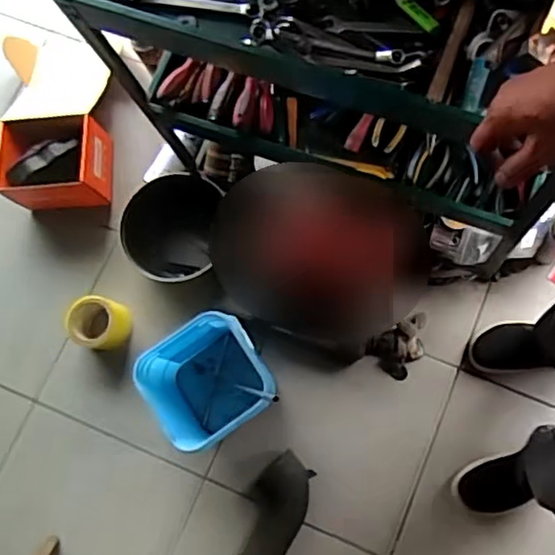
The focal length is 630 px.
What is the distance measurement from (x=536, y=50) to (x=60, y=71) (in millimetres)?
1121

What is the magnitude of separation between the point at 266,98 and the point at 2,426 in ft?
2.952

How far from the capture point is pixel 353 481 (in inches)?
50.72

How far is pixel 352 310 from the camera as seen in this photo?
1307 millimetres

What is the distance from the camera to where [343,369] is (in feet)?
4.298

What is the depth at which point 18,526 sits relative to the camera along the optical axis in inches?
51.60

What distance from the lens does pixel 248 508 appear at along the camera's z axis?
127.2 cm

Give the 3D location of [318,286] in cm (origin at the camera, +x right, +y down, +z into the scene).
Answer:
(8.7, 1.7, 128.5)

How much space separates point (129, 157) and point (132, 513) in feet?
2.490

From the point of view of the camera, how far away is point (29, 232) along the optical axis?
4.830 feet

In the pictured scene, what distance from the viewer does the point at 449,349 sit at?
4.226 feet

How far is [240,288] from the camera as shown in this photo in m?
1.258

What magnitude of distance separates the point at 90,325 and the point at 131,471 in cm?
30.8

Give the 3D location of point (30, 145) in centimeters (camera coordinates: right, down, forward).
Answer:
(-50.7, -27.7, 135.1)

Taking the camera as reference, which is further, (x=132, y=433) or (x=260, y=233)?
(x=132, y=433)

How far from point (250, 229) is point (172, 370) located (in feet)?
1.091

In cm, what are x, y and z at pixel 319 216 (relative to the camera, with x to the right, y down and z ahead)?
(8.5, -12.2, 123.1)

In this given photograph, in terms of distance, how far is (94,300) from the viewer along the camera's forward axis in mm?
1319

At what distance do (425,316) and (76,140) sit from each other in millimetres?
833
